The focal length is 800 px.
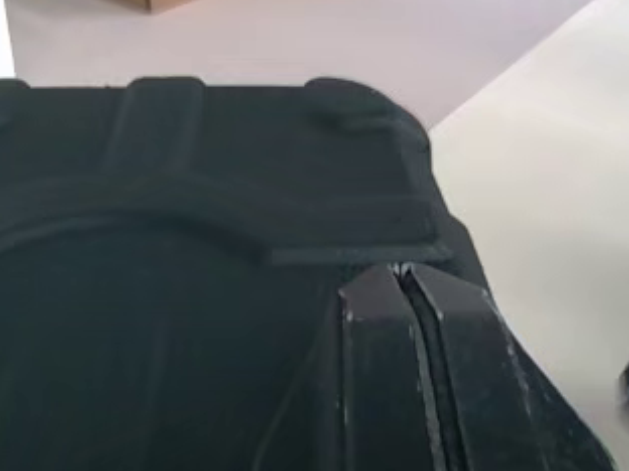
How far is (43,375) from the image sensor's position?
0.364ft

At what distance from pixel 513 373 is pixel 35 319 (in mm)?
79

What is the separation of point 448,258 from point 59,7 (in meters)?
0.327

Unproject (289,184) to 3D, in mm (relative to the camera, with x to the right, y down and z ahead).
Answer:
(-5, -9, 149)

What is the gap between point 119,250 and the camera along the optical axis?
132 mm

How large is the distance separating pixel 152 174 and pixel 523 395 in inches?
4.01

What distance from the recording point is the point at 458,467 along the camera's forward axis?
0.197ft

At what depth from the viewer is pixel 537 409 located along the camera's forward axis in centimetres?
6.5

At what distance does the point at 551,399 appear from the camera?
0.223 feet

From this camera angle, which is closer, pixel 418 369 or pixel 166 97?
pixel 418 369

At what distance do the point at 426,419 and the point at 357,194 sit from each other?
87mm

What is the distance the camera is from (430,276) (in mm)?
86

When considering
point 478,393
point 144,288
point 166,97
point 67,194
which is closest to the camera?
point 478,393

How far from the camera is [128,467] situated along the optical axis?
0.095 m

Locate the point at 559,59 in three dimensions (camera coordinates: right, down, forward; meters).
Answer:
(0.109, -0.078, 0.353)

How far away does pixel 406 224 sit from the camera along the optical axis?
5.47 inches

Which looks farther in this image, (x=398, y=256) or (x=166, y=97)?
(x=166, y=97)

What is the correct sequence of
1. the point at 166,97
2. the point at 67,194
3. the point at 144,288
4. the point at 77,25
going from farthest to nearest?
the point at 77,25
the point at 166,97
the point at 67,194
the point at 144,288

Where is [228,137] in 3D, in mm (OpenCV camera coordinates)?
(-17, -20, 165)

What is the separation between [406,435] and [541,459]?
1.1 cm

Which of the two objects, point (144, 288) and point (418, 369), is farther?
point (144, 288)

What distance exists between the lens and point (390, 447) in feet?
0.199

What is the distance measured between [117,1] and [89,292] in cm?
32.1
